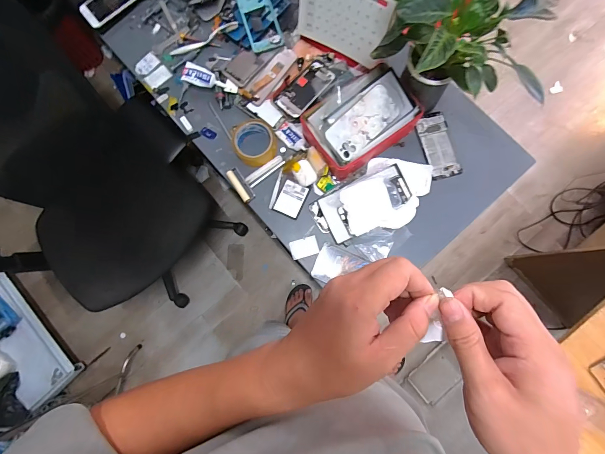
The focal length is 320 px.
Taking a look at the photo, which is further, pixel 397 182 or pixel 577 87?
pixel 577 87

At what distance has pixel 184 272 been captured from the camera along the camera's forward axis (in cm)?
141.8

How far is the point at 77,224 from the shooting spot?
107.3 centimetres

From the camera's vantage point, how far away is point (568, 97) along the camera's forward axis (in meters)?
1.52

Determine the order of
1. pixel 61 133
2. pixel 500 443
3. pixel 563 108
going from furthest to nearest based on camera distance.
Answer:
pixel 563 108
pixel 61 133
pixel 500 443

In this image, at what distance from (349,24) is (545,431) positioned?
2.390 ft

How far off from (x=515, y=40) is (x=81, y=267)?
6.330 ft

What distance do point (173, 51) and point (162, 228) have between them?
0.52m

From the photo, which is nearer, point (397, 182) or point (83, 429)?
point (83, 429)

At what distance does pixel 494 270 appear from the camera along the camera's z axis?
52.30 inches

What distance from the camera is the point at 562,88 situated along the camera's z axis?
1516mm

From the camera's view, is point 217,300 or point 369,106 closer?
point 369,106

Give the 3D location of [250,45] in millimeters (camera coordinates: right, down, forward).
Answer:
(-124, -429, 770)

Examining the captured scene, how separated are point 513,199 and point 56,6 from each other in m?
2.03

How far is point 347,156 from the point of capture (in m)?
0.67

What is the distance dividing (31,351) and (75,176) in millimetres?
787

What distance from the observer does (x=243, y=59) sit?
0.77 metres

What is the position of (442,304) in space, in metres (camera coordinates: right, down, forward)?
(0.110, 0.061, 0.257)

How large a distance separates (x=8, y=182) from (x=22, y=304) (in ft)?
1.95

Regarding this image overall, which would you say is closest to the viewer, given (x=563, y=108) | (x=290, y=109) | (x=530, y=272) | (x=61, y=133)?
(x=290, y=109)

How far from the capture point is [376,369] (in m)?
0.24

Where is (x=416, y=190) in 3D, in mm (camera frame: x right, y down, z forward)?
(252, -81, 718)

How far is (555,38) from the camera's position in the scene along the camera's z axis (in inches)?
60.74
